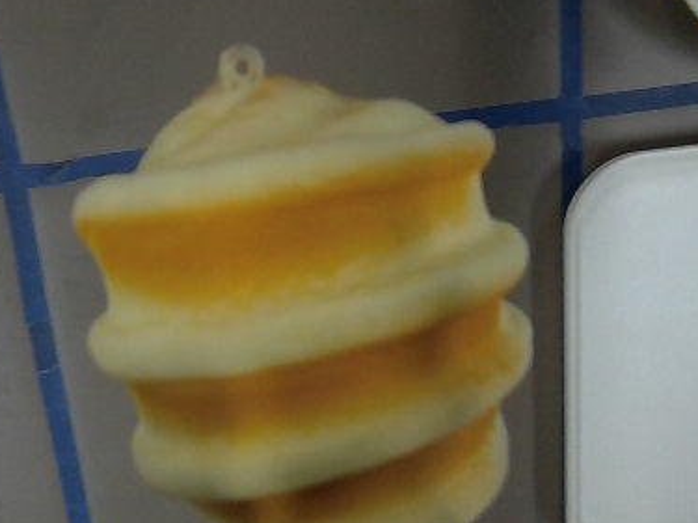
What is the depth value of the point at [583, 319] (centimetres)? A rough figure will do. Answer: 41 centimetres
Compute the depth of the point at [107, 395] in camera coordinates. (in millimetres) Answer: 374 millimetres
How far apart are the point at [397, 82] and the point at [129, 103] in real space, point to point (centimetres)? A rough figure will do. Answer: 11 centimetres
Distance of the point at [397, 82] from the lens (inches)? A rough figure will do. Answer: 14 inches
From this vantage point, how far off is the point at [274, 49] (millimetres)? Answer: 346 millimetres
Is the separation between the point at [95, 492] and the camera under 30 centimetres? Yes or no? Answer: no
